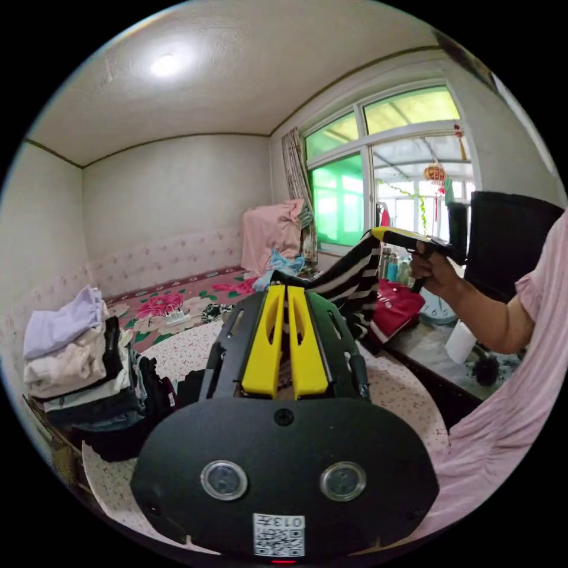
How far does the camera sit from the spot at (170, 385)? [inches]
about 18.6 in

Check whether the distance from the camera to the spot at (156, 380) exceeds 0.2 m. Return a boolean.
true

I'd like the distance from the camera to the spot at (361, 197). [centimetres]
about 150.7 cm

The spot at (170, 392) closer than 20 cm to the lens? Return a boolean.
false

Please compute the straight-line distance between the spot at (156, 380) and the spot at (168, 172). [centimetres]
about 252.2 cm

